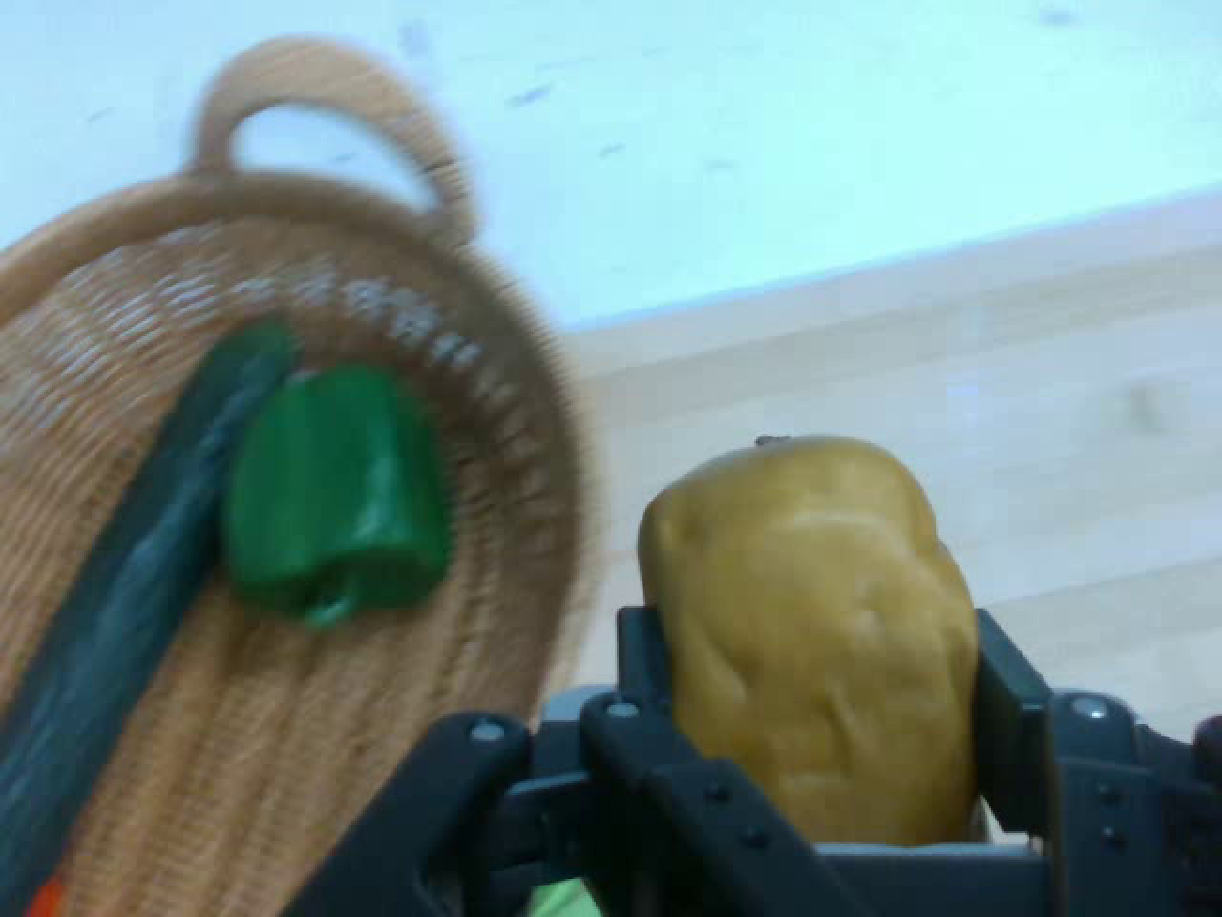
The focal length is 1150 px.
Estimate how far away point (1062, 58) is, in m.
0.483
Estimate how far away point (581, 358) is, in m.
0.460
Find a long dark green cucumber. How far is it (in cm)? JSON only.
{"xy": [115, 612], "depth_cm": 36.8}
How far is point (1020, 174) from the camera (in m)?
0.469
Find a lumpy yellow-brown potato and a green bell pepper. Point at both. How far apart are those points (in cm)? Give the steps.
Lumpy yellow-brown potato: pixel (812, 631), depth: about 15.5 cm
Green bell pepper: pixel (337, 495), depth: about 37.2 cm
Offset in the image plane: about 11.6 cm
Depth offset = 37.2 - 15.5 = 21.7 cm
Total distance = sqrt(offset in the image plane^2 + depth offset^2) = sqrt(11.6^2 + 21.7^2) = 24.6 cm
